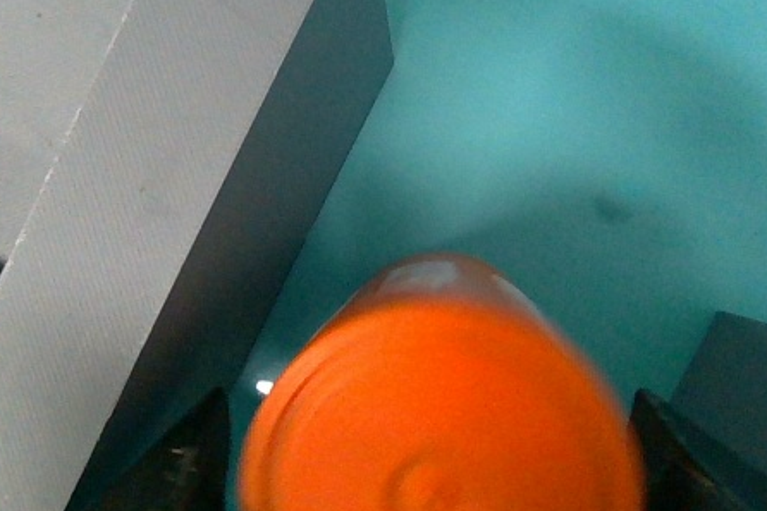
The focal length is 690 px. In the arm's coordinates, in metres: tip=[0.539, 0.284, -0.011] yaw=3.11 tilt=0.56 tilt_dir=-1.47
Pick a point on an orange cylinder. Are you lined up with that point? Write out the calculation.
Orange cylinder: at (441, 475)
Going straight down, the gripper lands at: (413, 406)
Gap right in the image ≈ 0.003 m
Gap up in the image ≈ -0.004 m
Image right, in the arm's axes = (cos(yaw), sin(yaw)) = (cos(3.11), sin(3.11)) = (-1.000, 0.032)
Image up, in the arm's axes = (-sin(yaw), cos(yaw)) = (-0.032, -1.000)
Move = gap right * image right + gap up * image up = 0.003 * (-1.000, 0.032) + (-0.004) * (-0.032, -1.000) = (-0.003, 0.004) m
Goal = tip + move = (0.539, 0.284) + (-0.003, 0.004) = (0.536, 0.288) m
Distance to move = sqrt((-0.003)^2 + 0.004^2) = 0.005 m
Lined up (within 0.02 m)? 0.005 < 0.02, so yes
